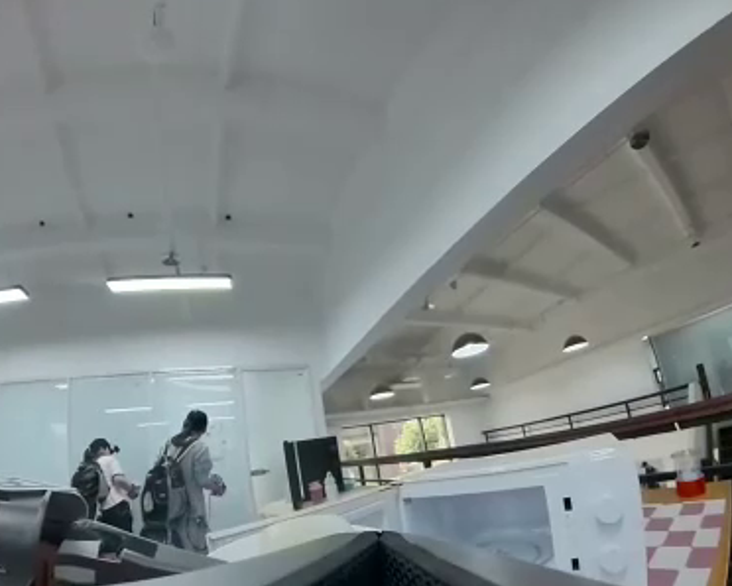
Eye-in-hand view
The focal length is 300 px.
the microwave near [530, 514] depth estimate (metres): 0.50
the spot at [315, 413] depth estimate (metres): 3.74
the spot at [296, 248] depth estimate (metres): 3.69
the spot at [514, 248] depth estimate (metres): 4.15
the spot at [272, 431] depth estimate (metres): 3.44
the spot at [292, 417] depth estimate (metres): 3.61
